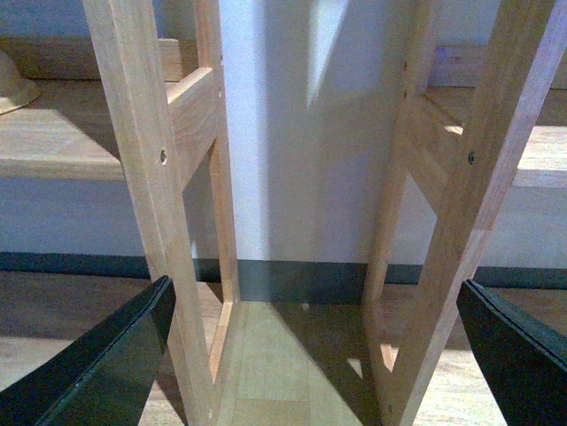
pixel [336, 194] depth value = 23.2 inches
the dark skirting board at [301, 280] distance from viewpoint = 27.6 inches
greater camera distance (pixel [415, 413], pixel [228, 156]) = pixel [228, 156]
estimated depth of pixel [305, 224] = 24.7 inches
